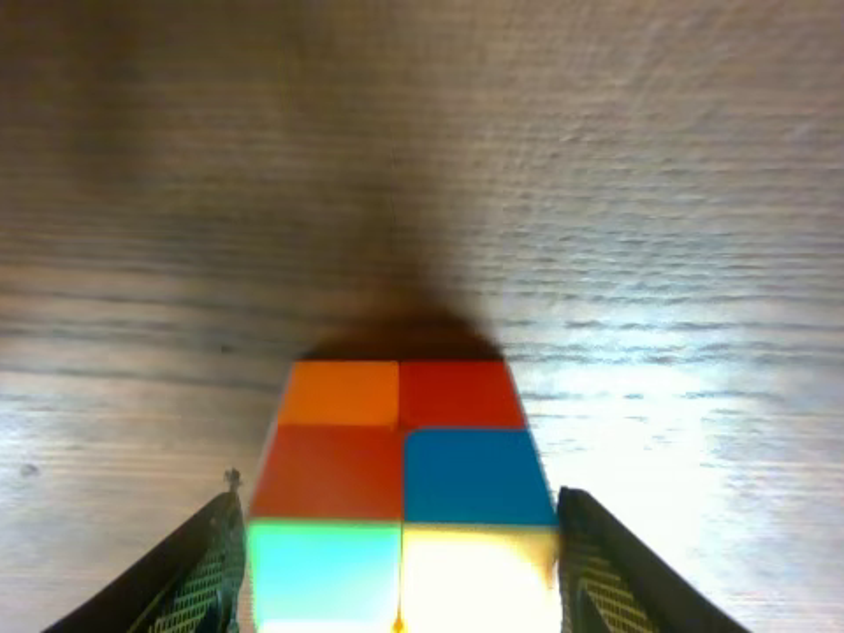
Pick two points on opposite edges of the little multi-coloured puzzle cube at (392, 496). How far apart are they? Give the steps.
Actual size ≈ 4.9 cm
Edges: (254, 496), (549, 496)
Size in pixels = 549 − 254 = 295 px
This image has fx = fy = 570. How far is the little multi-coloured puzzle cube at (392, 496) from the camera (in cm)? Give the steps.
Distance = focal length × actual size ÷ size in pixels = 570 × 4.9 ÷ 295 = 9.5 cm
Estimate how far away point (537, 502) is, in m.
0.093
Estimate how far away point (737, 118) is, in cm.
10.8
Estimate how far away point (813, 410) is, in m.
0.136
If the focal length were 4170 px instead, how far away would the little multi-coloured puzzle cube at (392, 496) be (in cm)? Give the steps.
Distance = focal length × actual size ÷ size in pixels = 4170 × 4.9 ÷ 295 = 69.3 cm
